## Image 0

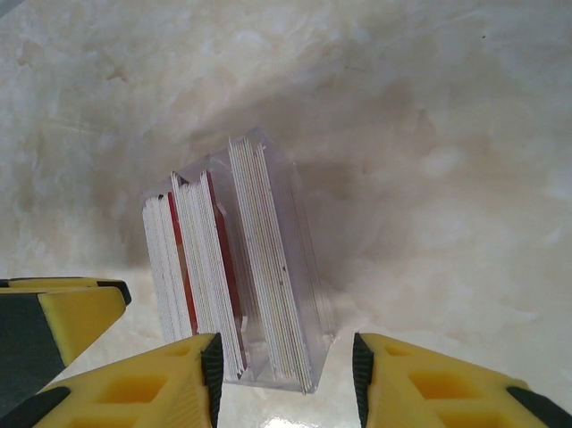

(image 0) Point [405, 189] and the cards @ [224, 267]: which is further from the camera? Point [405, 189].
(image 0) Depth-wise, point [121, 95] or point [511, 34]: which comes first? Point [511, 34].
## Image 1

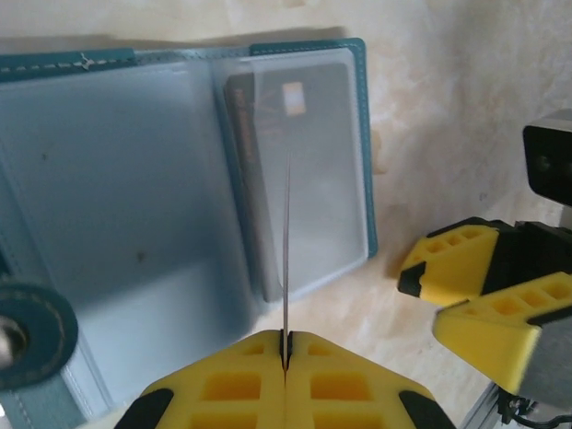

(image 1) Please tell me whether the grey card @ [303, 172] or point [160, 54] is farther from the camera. The grey card @ [303, 172].
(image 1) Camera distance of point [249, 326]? 13.9 centimetres.
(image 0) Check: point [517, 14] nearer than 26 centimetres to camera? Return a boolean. True
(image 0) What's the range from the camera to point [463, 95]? 15.8 centimetres.
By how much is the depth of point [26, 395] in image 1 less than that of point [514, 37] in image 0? 5.2 centimetres.
